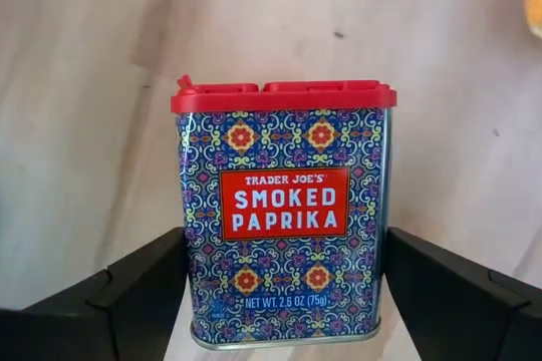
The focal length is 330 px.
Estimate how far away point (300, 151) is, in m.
0.086
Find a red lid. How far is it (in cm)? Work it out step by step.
Pixel: (349, 94)
Endpoints: (177, 94), (395, 94)
Size in pixels = 395 − 177 = 218 px
True size ≈ 5.7 cm
Distance from the camera = focal length × true size ÷ size in pixels = 330 × 5.7 ÷ 218 = 8.6 cm
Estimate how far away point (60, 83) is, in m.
0.112
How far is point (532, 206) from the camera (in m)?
0.134
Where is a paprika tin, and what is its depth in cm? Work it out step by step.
Pixel: (285, 160)
Endpoints: (184, 212), (385, 217)
Size in pixels = √((385 − 184)² + (217 − 212)²) = 201 px
True size ≈ 5.6 cm
Distance from the camera = focal length × true size ÷ size in pixels = 330 × 5.6 ÷ 201 = 9.2 cm
